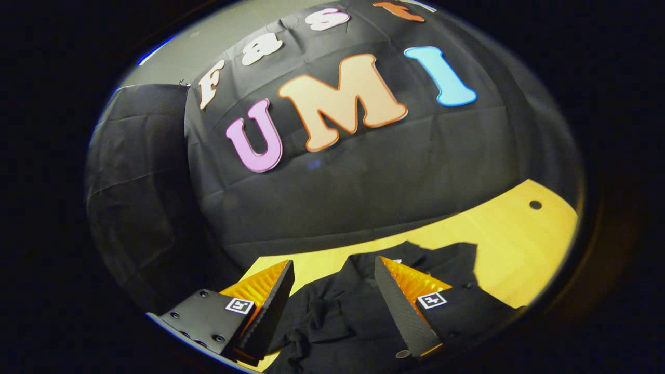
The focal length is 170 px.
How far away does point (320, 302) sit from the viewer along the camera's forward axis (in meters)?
0.285

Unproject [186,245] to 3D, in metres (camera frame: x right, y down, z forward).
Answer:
(-0.825, 0.279, 0.702)

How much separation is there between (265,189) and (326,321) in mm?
574

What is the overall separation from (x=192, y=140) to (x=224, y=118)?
1.058ft

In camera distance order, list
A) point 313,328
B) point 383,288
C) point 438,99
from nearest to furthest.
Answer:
point 383,288, point 313,328, point 438,99

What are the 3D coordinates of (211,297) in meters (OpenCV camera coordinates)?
(-0.067, 0.061, 0.064)

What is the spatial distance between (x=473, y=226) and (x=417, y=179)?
244 mm

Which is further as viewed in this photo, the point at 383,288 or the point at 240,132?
the point at 240,132

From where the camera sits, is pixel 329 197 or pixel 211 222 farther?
pixel 211 222

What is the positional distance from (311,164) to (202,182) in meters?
0.684

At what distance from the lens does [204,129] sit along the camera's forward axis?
63.3 centimetres

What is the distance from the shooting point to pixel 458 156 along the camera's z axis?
0.407m

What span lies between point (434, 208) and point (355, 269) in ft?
1.171

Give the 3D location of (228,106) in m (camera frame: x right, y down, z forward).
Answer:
(-0.444, -0.487, 0.549)

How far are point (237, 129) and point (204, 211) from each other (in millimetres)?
602

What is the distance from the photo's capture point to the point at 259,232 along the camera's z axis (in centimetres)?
75.1

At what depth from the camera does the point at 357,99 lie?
1.414ft

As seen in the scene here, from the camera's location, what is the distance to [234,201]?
0.729 metres

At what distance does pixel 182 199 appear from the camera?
2.295ft

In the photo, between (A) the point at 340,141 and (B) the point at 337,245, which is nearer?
(A) the point at 340,141

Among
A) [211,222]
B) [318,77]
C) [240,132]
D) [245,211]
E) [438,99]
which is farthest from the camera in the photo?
[211,222]

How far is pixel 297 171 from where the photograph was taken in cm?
58.4

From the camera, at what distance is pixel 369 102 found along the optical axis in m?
0.424
